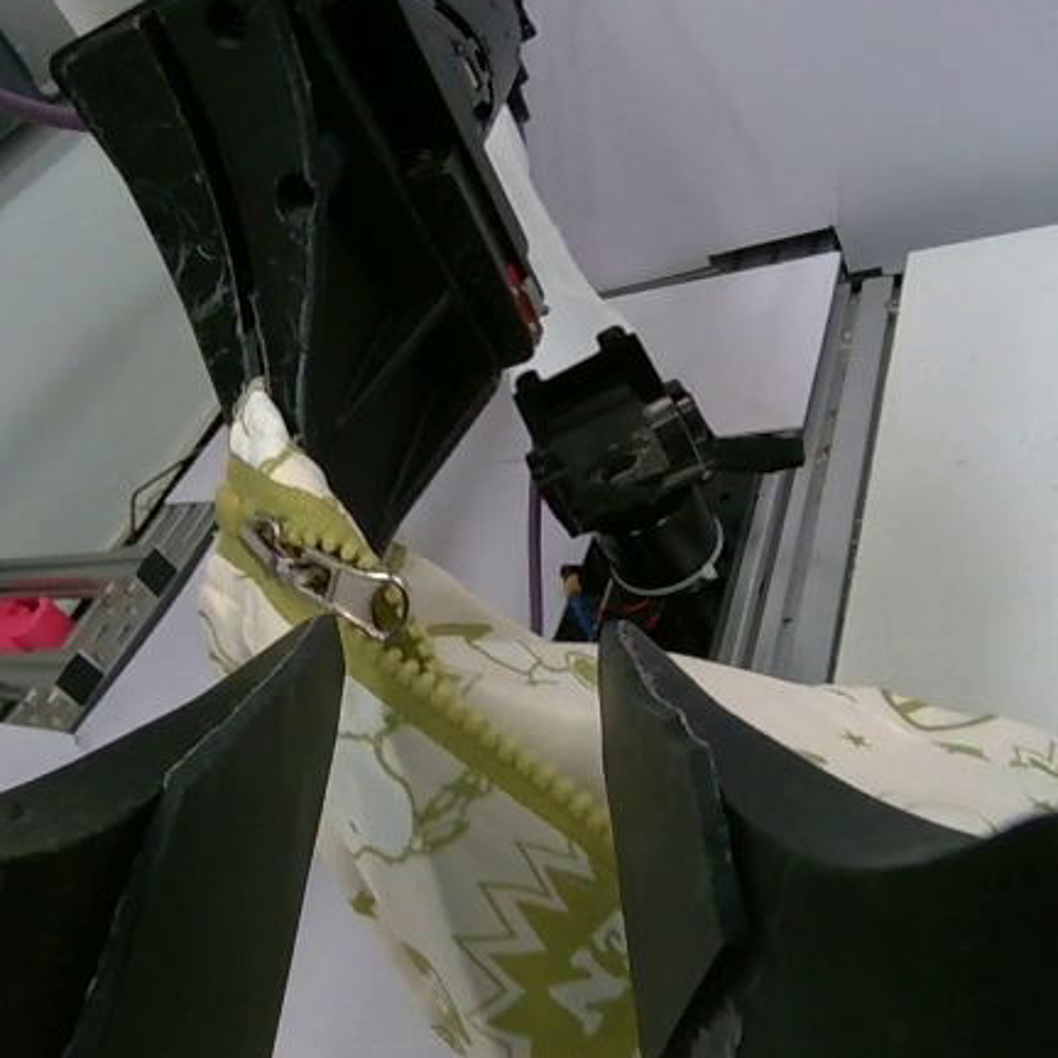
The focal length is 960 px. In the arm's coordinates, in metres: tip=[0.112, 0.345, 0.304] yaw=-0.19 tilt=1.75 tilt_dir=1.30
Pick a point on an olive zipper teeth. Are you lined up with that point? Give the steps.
Olive zipper teeth: at (510, 753)
Going straight down, the gripper lands at: (517, 712)
Offset right in the image: about -0.002 m
Offset up in the image: about -0.005 m
Image right, in the arm's axes = (cos(yaw), sin(yaw)) = (cos(-0.19), sin(-0.19)) = (0.982, -0.189)
Image up, in the arm's axes = (-sin(yaw), cos(yaw)) = (0.189, 0.982)
Move = offset right * image right + offset up * image up = -0.002 * (0.982, -0.189) + (-0.005) * (0.189, 0.982) = (-0.003, -0.005) m
Goal = tip + move = (0.112, 0.345) + (-0.003, -0.005) = (0.109, 0.340) m
Length of the move = sqrt((-0.003)^2 + (-0.005)^2) = 0.006 m
Lined up (within 0.02 m)? 0.006 < 0.02, so yes
